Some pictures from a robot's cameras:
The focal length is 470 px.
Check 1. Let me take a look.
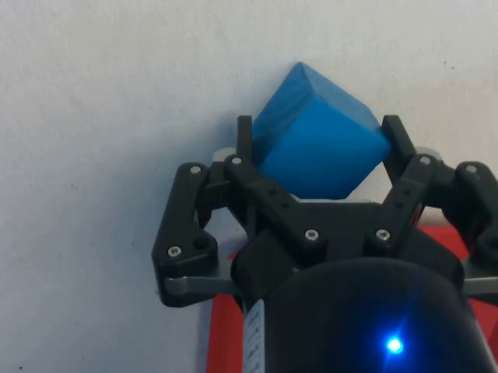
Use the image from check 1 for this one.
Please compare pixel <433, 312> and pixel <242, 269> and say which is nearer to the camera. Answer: pixel <433, 312>
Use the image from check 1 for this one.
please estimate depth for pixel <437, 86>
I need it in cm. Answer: 28.1 centimetres
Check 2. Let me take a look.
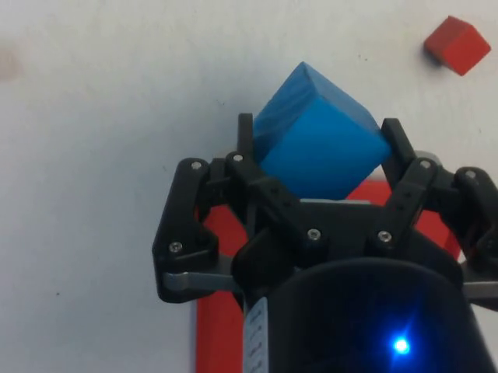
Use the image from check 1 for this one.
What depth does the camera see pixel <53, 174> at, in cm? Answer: 26.7 centimetres
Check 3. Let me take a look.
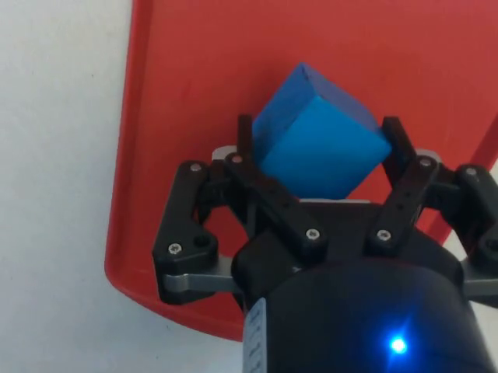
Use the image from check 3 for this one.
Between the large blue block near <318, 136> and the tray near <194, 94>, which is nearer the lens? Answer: the large blue block
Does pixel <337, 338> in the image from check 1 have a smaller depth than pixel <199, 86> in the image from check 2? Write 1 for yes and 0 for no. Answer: 1
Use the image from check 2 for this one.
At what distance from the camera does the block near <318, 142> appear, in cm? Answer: 19.3 centimetres
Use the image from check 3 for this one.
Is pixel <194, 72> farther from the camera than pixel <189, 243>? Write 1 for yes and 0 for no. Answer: 1
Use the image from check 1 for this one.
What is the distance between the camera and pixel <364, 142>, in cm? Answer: 20.3 centimetres
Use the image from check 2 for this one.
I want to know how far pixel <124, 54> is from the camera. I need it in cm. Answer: 34.4 centimetres
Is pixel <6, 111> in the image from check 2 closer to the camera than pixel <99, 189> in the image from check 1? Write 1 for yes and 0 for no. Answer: 0
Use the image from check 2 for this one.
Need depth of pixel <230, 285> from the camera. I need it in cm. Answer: 14.8 centimetres
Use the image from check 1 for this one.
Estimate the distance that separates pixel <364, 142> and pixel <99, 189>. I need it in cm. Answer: 15.6 centimetres
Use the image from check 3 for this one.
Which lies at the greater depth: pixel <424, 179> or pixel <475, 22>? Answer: pixel <475, 22>
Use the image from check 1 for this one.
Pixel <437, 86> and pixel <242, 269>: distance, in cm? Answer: 20.1 centimetres
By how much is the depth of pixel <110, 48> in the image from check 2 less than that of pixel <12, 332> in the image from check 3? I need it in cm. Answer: 12.6 centimetres
